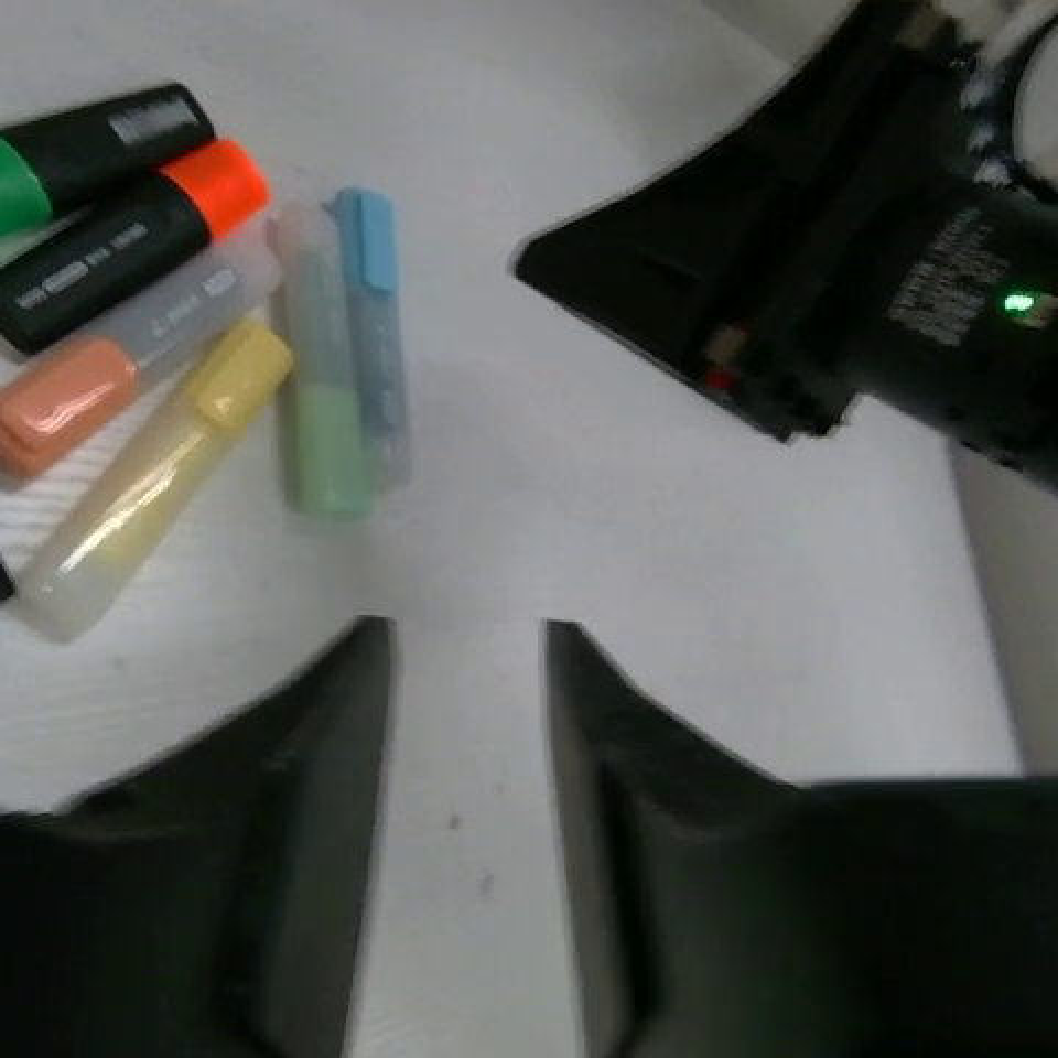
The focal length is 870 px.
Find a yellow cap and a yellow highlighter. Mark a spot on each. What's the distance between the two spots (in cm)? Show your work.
Yellow cap: at (245, 369), depth ~ 27.8 cm
Yellow highlighter: at (89, 560), depth ~ 24.4 cm
Gap across the image ~ 7.0 cm
Depth gap = 27.8 - 24.4 = 3.4 cm
Straight-line distance = sqrt(gap across the image**2 + depth gap**2) = sqrt(7.0**2 + 3.4**2) = 7.8 cm
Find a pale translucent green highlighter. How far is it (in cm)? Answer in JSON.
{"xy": [329, 446], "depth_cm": 29.4}
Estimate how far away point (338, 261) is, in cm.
31.8
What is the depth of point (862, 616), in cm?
55.8
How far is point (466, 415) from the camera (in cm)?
35.9
